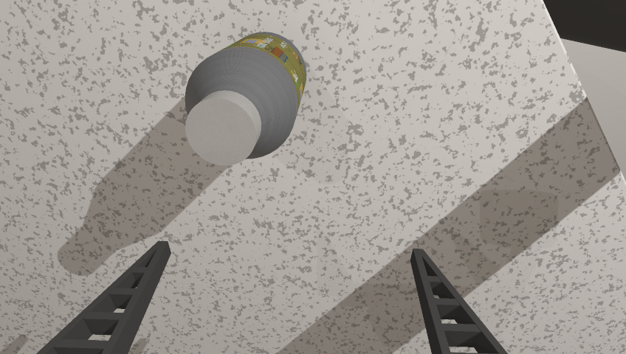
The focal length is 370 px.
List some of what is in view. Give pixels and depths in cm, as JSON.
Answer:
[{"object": "bottle", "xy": [244, 99], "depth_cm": 16.1}]

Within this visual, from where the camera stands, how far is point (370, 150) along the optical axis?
0.946 ft

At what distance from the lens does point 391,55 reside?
25.6 cm

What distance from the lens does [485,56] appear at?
254mm

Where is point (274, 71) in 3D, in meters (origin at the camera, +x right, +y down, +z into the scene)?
(-0.018, -0.050, 0.179)

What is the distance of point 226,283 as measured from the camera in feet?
1.17

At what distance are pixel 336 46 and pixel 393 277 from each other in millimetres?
211

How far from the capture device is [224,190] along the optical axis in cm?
31.1

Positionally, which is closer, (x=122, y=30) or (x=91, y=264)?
(x=122, y=30)

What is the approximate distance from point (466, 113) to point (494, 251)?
13.2 centimetres

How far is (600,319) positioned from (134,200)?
442 mm

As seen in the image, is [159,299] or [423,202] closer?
[423,202]

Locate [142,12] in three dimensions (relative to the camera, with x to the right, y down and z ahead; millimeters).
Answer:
(-115, -111, 252)

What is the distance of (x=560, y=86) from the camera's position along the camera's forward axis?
0.854 ft

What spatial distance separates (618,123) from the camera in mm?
1156

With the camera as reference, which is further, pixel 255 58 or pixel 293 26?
pixel 293 26

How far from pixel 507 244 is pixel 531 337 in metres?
0.12

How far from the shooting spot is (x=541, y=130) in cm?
27.5
